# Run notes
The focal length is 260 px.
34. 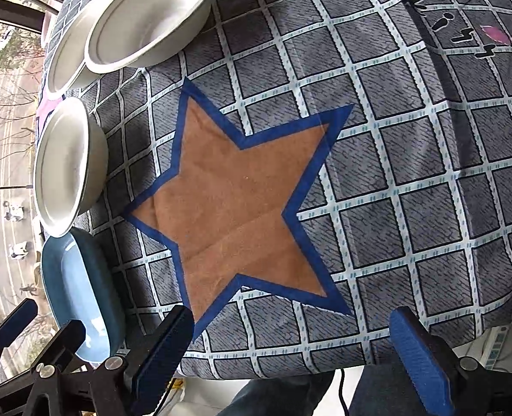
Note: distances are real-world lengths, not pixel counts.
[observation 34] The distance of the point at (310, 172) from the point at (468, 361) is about 6.9 inches.
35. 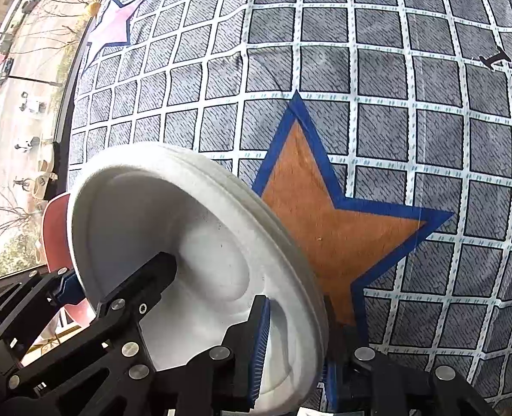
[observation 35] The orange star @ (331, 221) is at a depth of 6.5 inches.
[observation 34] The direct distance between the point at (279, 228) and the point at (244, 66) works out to 6.2 inches.
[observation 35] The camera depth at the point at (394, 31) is 5.2 inches.
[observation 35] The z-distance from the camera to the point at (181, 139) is 8.0 inches.
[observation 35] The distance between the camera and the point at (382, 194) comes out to 5.9 inches.
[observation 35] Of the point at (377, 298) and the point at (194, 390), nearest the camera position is the point at (194, 390).
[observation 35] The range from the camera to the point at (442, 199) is 5.3 inches.
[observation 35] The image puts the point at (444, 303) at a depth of 5.4 inches.
